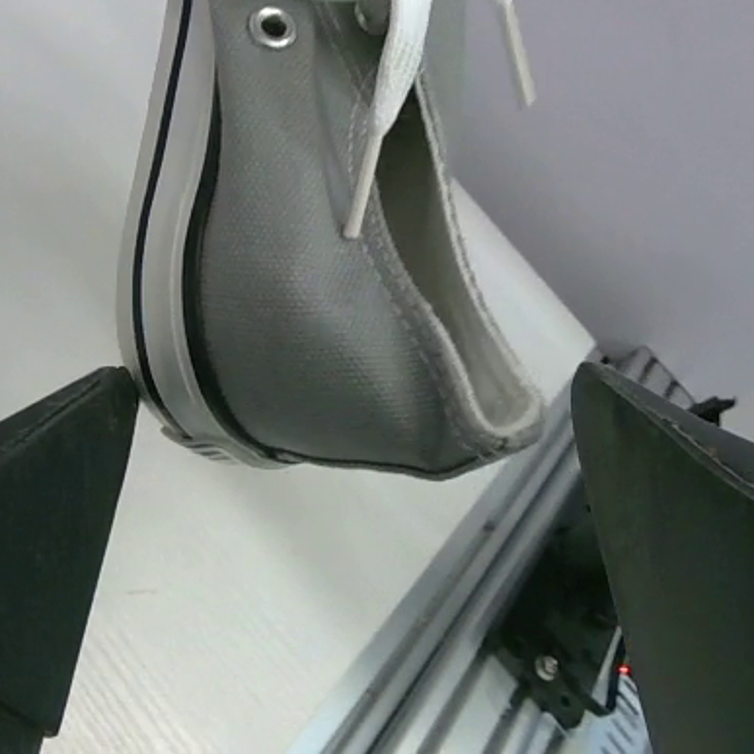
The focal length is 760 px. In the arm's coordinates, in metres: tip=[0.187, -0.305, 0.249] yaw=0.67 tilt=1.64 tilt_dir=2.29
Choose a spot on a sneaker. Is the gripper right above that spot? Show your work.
Sneaker: at (306, 320)
Where the gripper would land: (349, 385)
Offset right in the image ≈ -0.022 m
Offset up in the image ≈ -0.010 m, after correcting for the viewing angle (in raw pixels, the point is above the landing spot)
Image right, in the arm's axes = (cos(yaw), sin(yaw)) = (cos(0.67), sin(0.67)) = (0.784, 0.621)
Image up, in the arm's axes = (-sin(yaw), cos(yaw)) = (-0.621, 0.784)
Move = offset right × image right + offset up × image up = -0.022 × (0.784, 0.621) + (-0.010) × (-0.621, 0.784) = (-0.011, -0.022) m
Target = tip + move = (0.187, -0.305) + (-0.011, -0.022) = (0.176, -0.327) m
Length of the move = √((-0.011)² + (-0.022)²) = 0.025 m
Lined up (within 0.02 m)? 0.025 ≥ 0.02, so no
